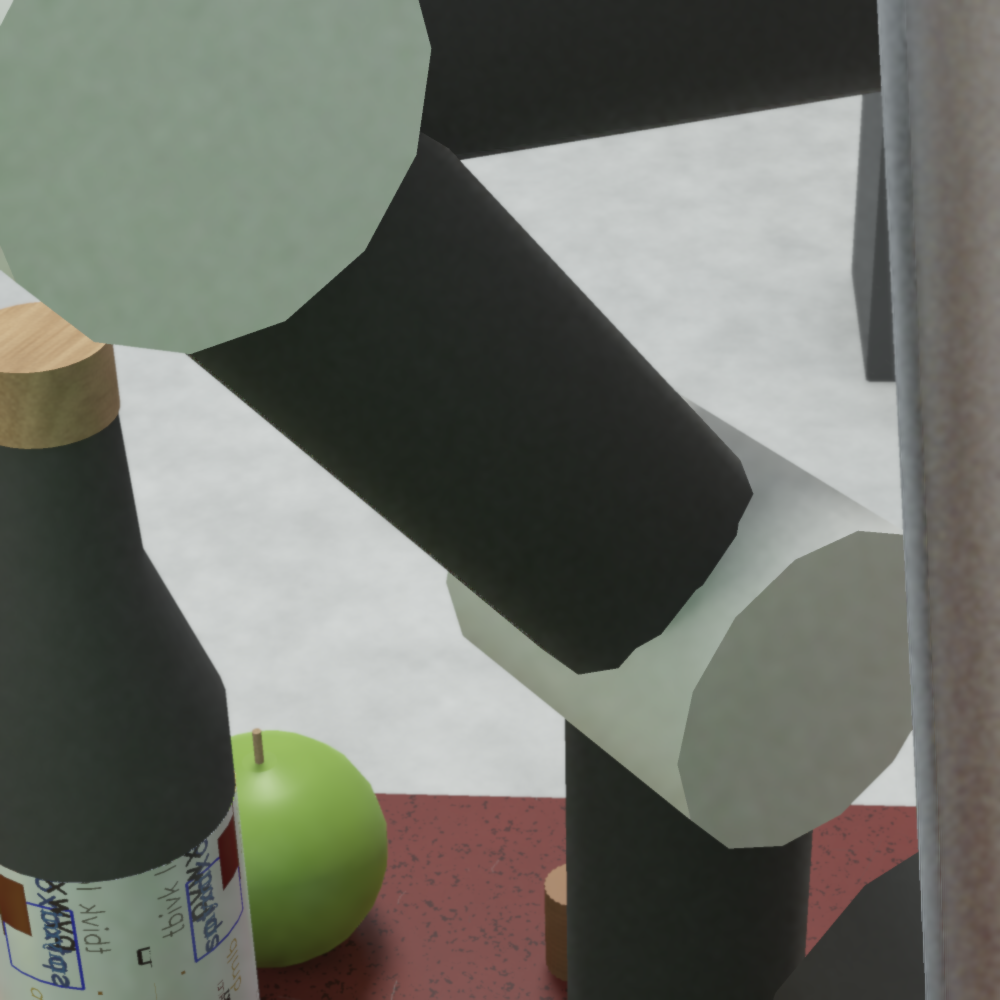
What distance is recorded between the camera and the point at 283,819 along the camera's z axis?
611mm

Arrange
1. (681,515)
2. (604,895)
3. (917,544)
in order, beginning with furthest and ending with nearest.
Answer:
(604,895) > (681,515) > (917,544)

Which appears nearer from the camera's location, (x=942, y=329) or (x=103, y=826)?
(x=942, y=329)

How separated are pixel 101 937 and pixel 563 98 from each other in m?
0.230

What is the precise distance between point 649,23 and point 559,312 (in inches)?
1.96

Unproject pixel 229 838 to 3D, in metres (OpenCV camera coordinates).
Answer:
(-0.060, 0.075, 0.524)

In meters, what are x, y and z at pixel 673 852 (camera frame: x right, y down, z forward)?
(0.034, 0.069, 0.459)

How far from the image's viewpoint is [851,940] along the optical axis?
34.3 cm

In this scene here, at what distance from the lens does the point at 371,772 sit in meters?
1.744

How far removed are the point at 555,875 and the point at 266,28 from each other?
0.371 m

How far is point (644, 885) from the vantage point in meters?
0.466

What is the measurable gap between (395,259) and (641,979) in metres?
0.194

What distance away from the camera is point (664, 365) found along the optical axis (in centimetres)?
225.9

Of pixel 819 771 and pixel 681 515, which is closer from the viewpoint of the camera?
pixel 681 515

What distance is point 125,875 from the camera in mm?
503

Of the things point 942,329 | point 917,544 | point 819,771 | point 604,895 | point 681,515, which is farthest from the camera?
point 604,895

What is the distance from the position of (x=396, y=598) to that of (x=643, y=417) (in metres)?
1.545

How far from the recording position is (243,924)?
21.30 inches

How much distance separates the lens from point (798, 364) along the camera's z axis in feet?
7.395

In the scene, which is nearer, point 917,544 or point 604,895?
point 917,544

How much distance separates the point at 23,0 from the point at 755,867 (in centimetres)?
25.1

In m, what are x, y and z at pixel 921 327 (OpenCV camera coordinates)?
(0.041, -0.017, 0.231)

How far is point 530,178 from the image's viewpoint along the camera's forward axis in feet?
8.630
